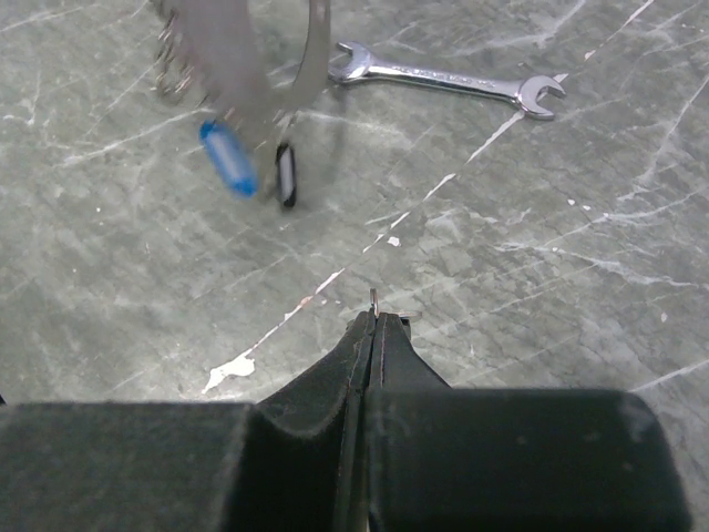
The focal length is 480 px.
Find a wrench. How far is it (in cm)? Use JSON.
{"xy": [368, 67], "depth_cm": 35.0}
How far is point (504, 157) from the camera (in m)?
0.332
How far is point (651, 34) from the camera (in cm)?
35.2
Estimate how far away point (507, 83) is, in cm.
34.3
